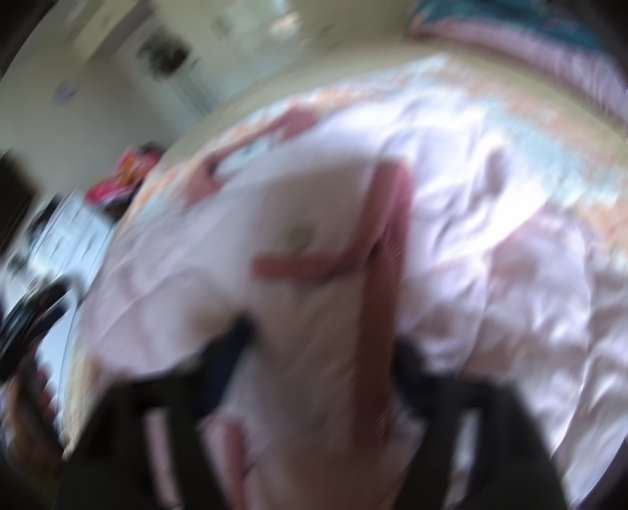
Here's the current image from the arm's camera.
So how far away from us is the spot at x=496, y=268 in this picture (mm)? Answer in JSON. {"answer_mm": 103}
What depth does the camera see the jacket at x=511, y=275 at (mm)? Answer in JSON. {"answer_mm": 95}
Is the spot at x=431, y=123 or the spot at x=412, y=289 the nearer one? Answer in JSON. {"answer": "spot at x=412, y=289"}
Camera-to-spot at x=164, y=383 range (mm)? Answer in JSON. {"answer_mm": 62}
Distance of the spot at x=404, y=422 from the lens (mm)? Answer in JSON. {"answer_mm": 85}
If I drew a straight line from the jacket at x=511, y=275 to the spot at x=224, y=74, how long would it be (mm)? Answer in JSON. {"answer_mm": 2621}
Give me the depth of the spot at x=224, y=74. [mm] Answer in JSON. {"answer_mm": 1736}
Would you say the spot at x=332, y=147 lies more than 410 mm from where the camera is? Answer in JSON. {"answer": false}
